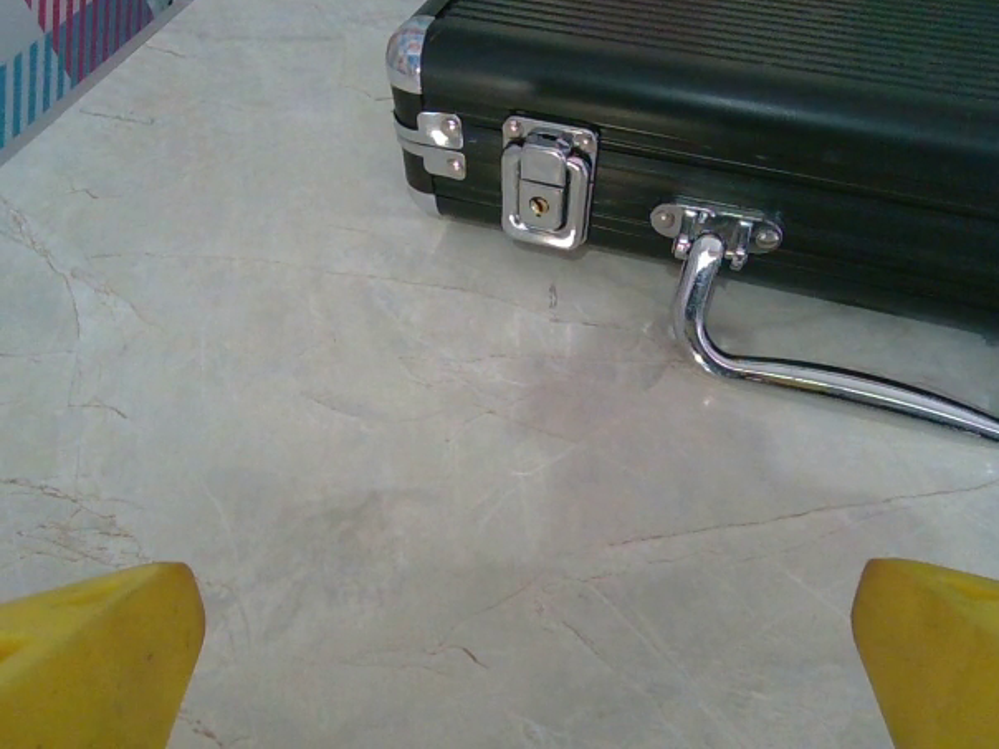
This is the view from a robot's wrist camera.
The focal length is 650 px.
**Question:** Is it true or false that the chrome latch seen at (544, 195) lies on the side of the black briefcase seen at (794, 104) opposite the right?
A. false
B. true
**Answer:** B

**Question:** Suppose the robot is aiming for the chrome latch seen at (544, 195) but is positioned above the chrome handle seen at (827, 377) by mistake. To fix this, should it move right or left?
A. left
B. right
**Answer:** A

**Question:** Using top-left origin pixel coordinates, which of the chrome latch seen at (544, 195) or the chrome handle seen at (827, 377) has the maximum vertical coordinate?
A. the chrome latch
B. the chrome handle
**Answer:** B

